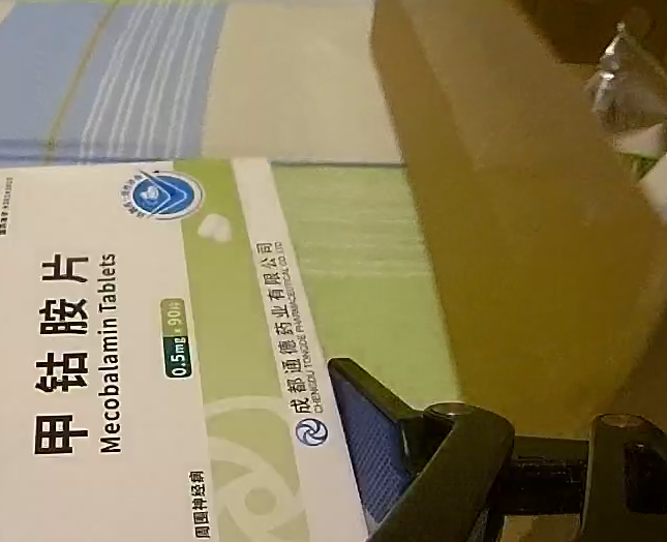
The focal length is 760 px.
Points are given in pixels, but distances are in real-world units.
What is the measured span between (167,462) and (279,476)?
18 mm

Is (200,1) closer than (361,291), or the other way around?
(361,291)

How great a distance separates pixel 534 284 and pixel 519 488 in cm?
11.7

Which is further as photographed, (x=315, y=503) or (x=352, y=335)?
(x=352, y=335)

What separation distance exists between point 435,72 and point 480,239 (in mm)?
85

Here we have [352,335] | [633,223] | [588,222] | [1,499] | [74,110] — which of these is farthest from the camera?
[74,110]

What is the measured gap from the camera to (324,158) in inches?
14.64

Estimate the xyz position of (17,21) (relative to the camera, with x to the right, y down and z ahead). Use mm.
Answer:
(-199, -160, 447)

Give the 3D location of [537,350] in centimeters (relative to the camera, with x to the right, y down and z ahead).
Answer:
(5.4, 2.1, 20.1)

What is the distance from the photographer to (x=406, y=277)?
31.9cm

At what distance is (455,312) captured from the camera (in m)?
0.280

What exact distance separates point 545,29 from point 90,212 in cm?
37.4

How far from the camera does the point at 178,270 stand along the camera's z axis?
0.147 metres

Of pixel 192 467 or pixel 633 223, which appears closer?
pixel 192 467

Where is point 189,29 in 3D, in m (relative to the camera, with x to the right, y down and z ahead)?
(-0.086, -0.149, 0.457)

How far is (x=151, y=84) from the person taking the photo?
0.406 m

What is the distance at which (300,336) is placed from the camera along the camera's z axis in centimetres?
14.0

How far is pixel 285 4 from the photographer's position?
496 millimetres

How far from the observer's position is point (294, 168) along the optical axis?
367 millimetres

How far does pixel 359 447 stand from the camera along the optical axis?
123mm

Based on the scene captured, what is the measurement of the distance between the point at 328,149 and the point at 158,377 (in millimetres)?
262

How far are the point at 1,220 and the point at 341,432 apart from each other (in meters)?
0.082

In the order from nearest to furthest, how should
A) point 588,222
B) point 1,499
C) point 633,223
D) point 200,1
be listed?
point 1,499, point 633,223, point 588,222, point 200,1
